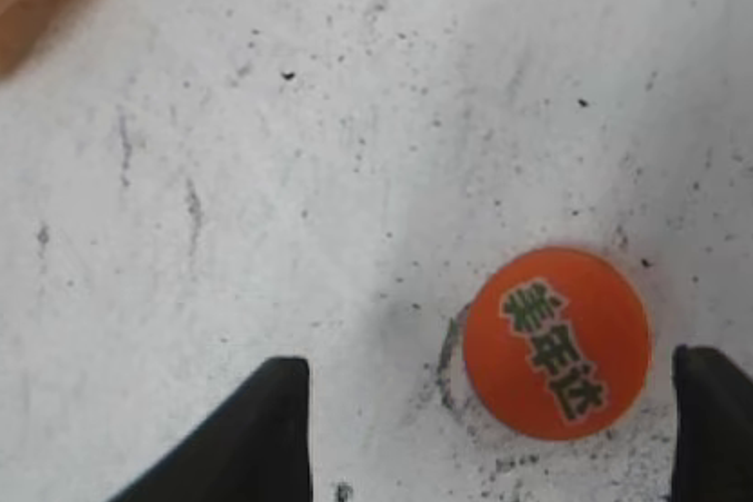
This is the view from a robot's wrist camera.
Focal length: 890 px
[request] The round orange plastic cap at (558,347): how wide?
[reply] 2.9 cm
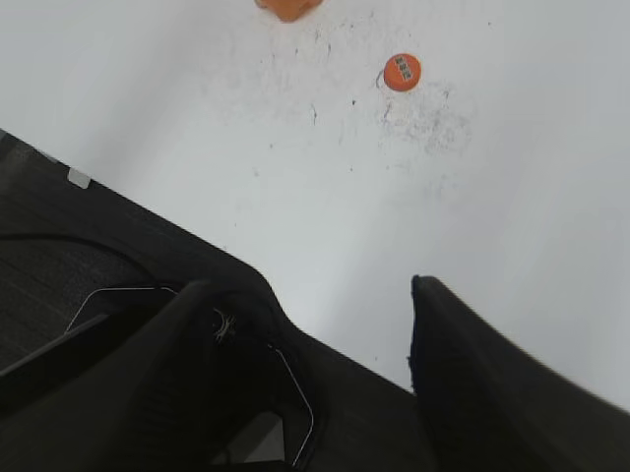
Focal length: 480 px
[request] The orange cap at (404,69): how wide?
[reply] 2.9 cm
